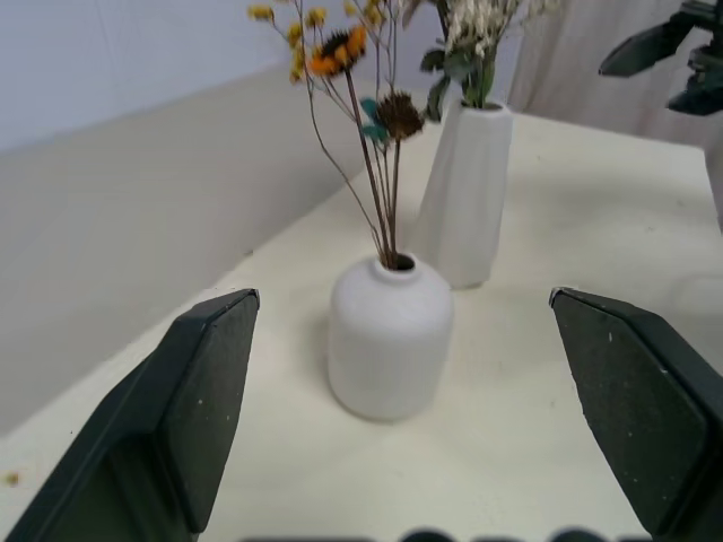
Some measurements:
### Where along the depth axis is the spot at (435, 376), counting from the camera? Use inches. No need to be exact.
That's 10 in.

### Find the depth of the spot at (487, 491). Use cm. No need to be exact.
That's 24 cm.

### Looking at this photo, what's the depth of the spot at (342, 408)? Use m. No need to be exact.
About 0.28 m from the camera.

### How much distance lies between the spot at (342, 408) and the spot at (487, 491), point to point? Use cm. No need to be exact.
I'd say 10 cm.

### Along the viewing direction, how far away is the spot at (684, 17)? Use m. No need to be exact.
Estimated at 0.30 m.

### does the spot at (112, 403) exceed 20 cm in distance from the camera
no

